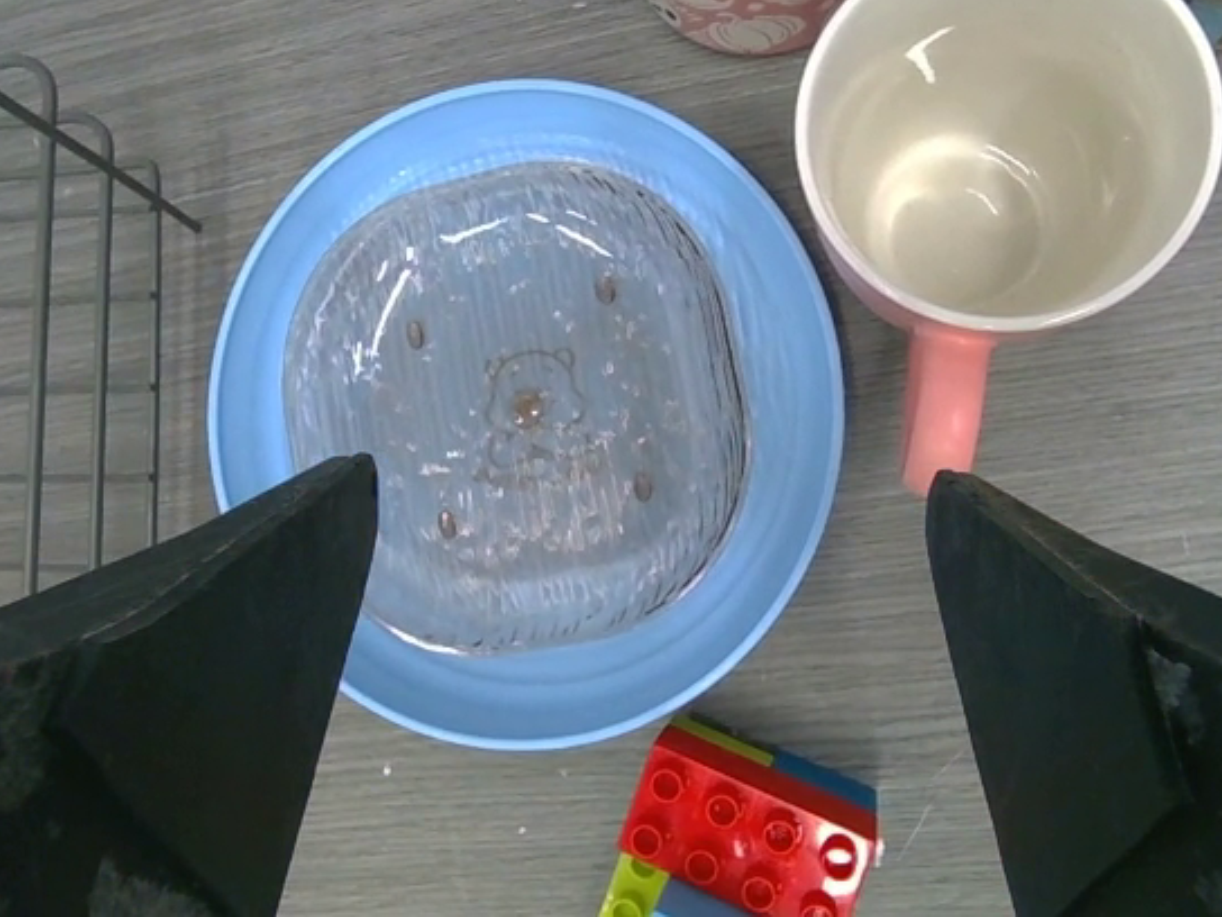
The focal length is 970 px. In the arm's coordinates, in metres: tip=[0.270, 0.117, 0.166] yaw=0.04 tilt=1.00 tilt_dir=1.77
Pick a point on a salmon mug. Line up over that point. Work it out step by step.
Salmon mug: pixel (1011, 102)
Where the gripper would land: (763, 485)
Gap right in the picture ≈ 0.069 m
Gap up in the picture ≈ 0.101 m
Picture right, in the arm's axes = (cos(yaw), sin(yaw)) = (cos(0.04), sin(0.04)) = (0.999, 0.040)
Picture up, in the arm's axes = (-sin(yaw), cos(yaw)) = (-0.040, 0.999)
Move = gap right × picture right + gap up × picture up = 0.069 × (0.999, 0.040) + 0.101 × (-0.040, 0.999) = (0.065, 0.104) m
Target = tip + move = (0.270, 0.117) + (0.065, 0.104) = (0.335, 0.221) m
Length of the move = √(0.065² + 0.104²) = 0.123 m
Already lined up (within 0.02 m)? 0.123 ≥ 0.02, so no
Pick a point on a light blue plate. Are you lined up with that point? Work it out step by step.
Light blue plate: pixel (555, 697)
Where the gripper would land: (763, 485)
Gap right in the picture ≈ -0.061 m
Gap up in the picture ≈ -0.063 m
Picture right, in the arm's axes = (cos(yaw), sin(yaw)) = (cos(0.04), sin(0.04)) = (0.999, 0.040)
Picture up, in the arm's axes = (-sin(yaw), cos(yaw)) = (-0.040, 0.999)
Move = gap right × picture right + gap up × picture up = -0.061 × (0.999, 0.040) + (-0.063) × (-0.040, 0.999) = (-0.058, -0.065) m
Target = tip + move = (0.270, 0.117) + (-0.058, -0.065) = (0.212, 0.052) m
Length of the move = √((-0.058)² + (-0.065)²) = 0.087 m
Lined up (within 0.02 m)? 0.087 ≥ 0.02, so no
